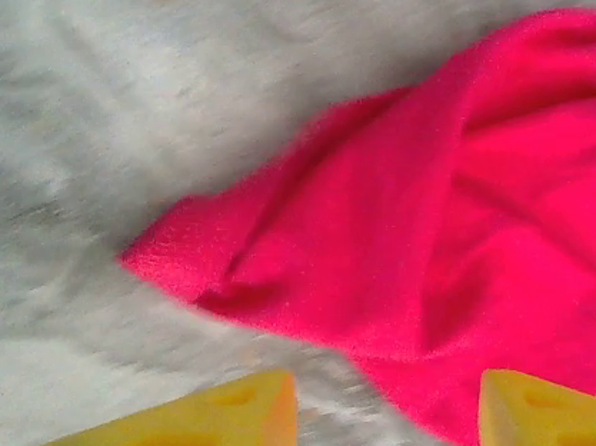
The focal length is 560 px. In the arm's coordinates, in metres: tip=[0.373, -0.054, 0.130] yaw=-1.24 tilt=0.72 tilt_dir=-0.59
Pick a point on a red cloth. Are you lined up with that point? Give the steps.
Red cloth: pixel (583, 210)
Going straight down, the gripper lands at: (202, 291)
Gap right in the image: about 0.174 m
Gap up in the image: about 0.018 m
Image right, in the arm's axes = (cos(yaw), sin(yaw)) = (cos(-1.24), sin(-1.24)) = (0.325, -0.946)
Image up, in the arm's axes = (-sin(yaw), cos(yaw)) = (0.946, 0.325)
Move = gap right * image right + gap up * image up = 0.174 * (0.325, -0.946) + 0.018 * (0.946, 0.325) = (0.074, -0.159) m
Goal = tip + move = (0.373, -0.054) + (0.074, -0.159) = (0.447, -0.213) m
Distance to move = sqrt(0.074^2 + (-0.159)^2) = 0.175 m
Lined up (within 0.02 m)? 0.175 >= 0.02, so no
